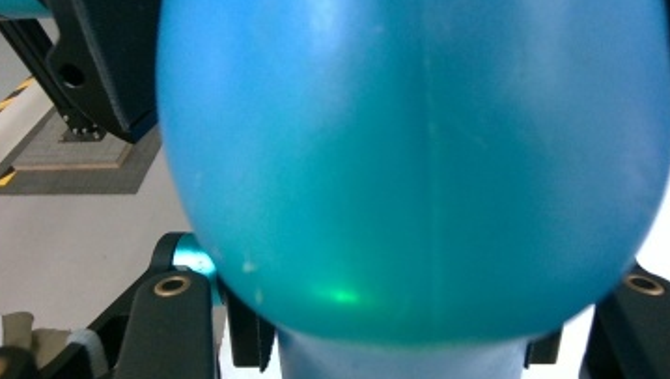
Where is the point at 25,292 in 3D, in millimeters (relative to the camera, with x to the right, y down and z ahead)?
(-863, 286, 1129)

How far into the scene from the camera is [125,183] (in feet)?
4.585

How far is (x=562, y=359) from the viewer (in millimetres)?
248

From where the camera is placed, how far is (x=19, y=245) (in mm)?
1246

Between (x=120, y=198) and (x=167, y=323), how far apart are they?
57.33 inches

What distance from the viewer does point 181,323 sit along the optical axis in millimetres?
65

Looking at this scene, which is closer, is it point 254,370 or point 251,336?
point 251,336

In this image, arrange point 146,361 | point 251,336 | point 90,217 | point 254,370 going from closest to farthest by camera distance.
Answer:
point 146,361 → point 251,336 → point 254,370 → point 90,217

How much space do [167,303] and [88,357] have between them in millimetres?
15

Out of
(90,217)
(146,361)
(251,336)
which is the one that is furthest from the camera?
(90,217)

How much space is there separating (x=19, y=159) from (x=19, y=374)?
73.18 inches

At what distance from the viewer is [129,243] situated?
1216 mm

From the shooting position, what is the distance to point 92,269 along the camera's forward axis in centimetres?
116.1

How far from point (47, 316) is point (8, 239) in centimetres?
37.0

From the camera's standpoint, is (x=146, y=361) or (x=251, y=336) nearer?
(x=146, y=361)

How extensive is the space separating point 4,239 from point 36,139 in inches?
19.65

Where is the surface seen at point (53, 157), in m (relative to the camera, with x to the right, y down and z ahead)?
(-1.049, -0.119, 1.505)

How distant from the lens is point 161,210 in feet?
4.248

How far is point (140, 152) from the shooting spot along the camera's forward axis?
4.946ft

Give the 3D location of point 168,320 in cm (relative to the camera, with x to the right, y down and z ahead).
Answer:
(-2.7, 2.1, 6.6)

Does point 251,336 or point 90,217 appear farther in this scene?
point 90,217

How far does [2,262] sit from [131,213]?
0.377m

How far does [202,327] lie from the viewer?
0.064m
